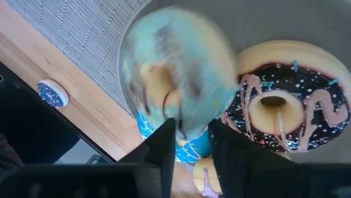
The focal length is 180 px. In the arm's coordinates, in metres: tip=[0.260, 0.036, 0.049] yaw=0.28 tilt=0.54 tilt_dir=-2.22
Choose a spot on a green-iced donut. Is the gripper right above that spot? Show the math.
Green-iced donut: pixel (175, 82)
Going straight down, the gripper lands at: (193, 130)
Offset right in the picture ≈ -0.015 m
Offset up in the picture ≈ 0.028 m
Picture right, in the arm's axes = (cos(yaw), sin(yaw)) = (cos(0.28), sin(0.28)) = (0.961, 0.276)
Picture up, in the arm's axes = (-sin(yaw), cos(yaw)) = (-0.276, 0.961)
Move = offset right × picture right + offset up × picture up = -0.015 × (0.961, 0.276) + 0.028 × (-0.276, 0.961) = (-0.022, 0.023) m
Target = tip + move = (0.260, 0.036) + (-0.022, 0.023) = (0.238, 0.059) m
Length of the move = √((-0.022)² + 0.023²) = 0.032 m
Lined up (within 0.02 m)? 0.032 ≥ 0.02, so no
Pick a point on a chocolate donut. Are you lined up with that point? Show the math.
Chocolate donut: pixel (277, 110)
Going straight down, the gripper lands at: (193, 130)
Offset right in the picture ≈ 0.044 m
Offset up in the picture ≈ 0.007 m
Picture right, in the arm's axes = (cos(yaw), sin(yaw)) = (cos(0.28), sin(0.28)) = (0.961, 0.276)
Picture up, in the arm's axes = (-sin(yaw), cos(yaw)) = (-0.276, 0.961)
Move = offset right × picture right + offset up × picture up = 0.044 × (0.961, 0.276) + 0.007 × (-0.276, 0.961) = (0.040, 0.019) m
Target = tip + move = (0.260, 0.036) + (0.040, 0.019) = (0.300, 0.055) m
Length of the move = √(0.040² + 0.019²) = 0.044 m
Lined up (within 0.02 m)? 0.044 ≥ 0.02, so no
